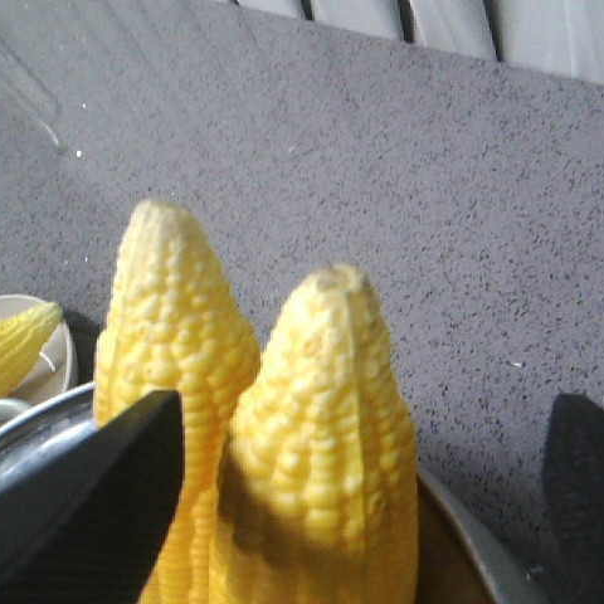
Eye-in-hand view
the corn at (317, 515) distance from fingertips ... 1.8 centimeters.
